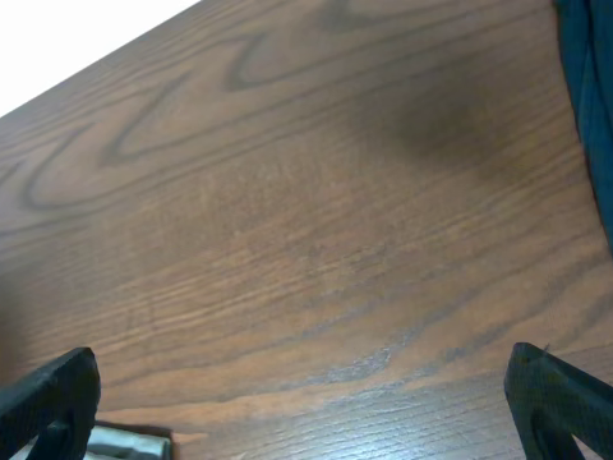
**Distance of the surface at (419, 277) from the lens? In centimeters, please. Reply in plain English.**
The distance between the lens and the surface at (419, 277) is 26.0 centimetres.

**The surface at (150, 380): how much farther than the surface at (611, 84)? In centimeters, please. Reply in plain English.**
The additional distance from the camera to the surface at (150, 380), beyond the surface at (611, 84), is 7.6 centimetres.

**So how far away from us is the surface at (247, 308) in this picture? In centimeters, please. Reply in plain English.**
The picture puts the surface at (247, 308) at a depth of 29.6 centimetres.

